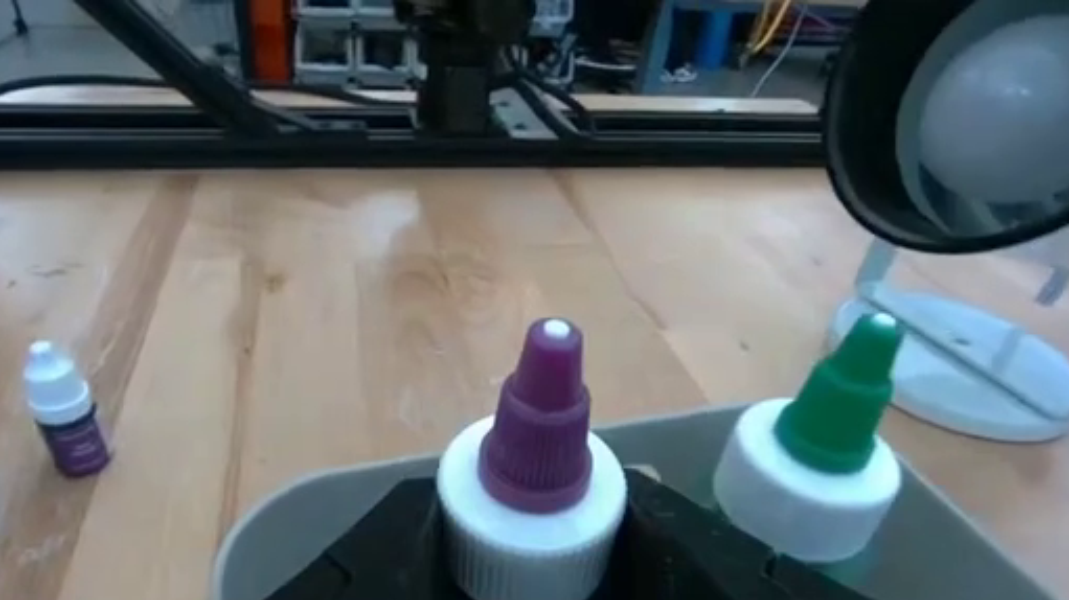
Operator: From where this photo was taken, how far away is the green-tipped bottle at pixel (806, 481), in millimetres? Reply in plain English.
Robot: 109 millimeters or so.
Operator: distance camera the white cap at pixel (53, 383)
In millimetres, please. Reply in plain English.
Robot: 210 millimeters.
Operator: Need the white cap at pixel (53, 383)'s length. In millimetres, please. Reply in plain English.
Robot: It measures roughly 26 millimeters.
